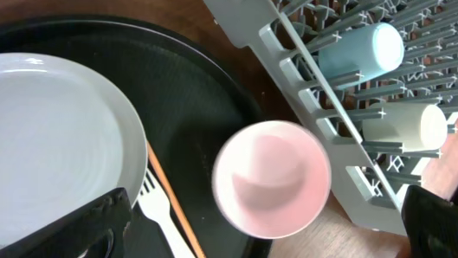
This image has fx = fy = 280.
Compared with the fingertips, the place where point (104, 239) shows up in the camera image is lower.
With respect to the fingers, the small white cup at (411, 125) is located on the right.
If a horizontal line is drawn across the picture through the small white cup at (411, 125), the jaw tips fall below it.
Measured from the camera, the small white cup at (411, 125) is 34.5 centimetres away.
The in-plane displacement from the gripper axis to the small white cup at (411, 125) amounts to 17.6 centimetres to the right and 10.4 centimetres down.
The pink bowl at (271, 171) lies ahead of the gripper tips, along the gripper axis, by 17.2 centimetres.
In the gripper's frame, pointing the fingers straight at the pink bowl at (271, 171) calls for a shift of 0.3 centimetres to the right and 13.0 centimetres down.
